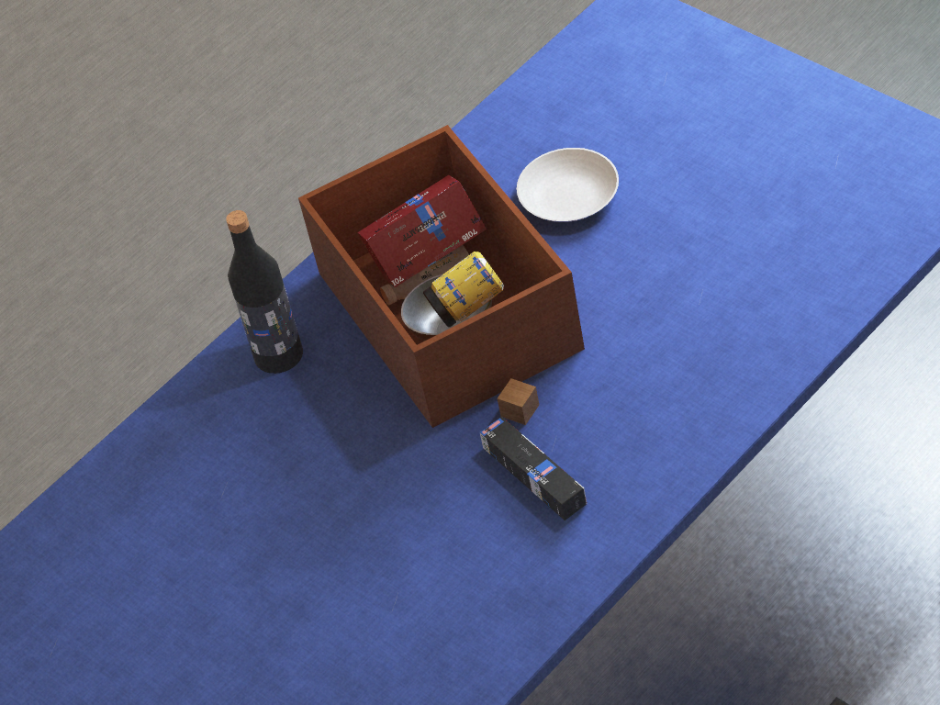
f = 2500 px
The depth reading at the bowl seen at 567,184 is 3.94 m.
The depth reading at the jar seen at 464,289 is 3.63 m.
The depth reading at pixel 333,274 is 3.80 m.
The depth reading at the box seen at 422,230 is 3.75 m.
